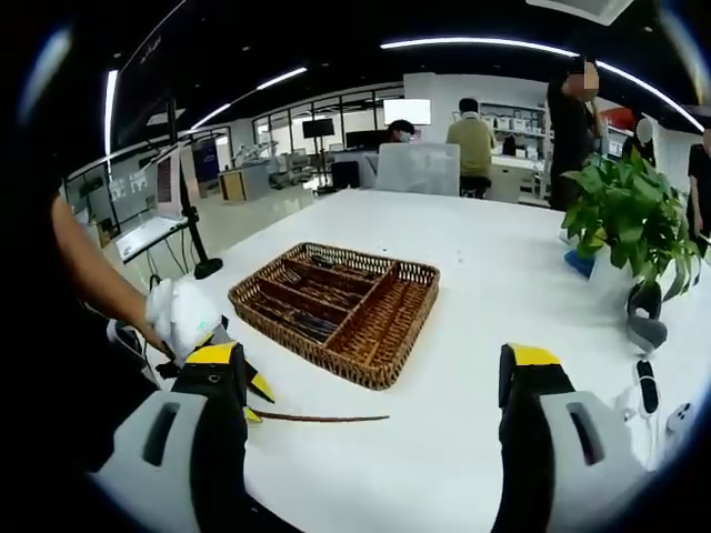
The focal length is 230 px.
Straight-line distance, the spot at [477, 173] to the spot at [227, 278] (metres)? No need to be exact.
Close to 2.22 metres.
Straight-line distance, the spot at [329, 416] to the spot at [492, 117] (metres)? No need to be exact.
Close to 5.42 metres.
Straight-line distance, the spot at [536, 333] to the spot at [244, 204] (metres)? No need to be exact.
Close to 5.35 metres.
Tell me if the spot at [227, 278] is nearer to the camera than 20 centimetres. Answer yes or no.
no
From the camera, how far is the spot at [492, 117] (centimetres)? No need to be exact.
390 centimetres or so.
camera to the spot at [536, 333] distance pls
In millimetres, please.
303 millimetres or so.
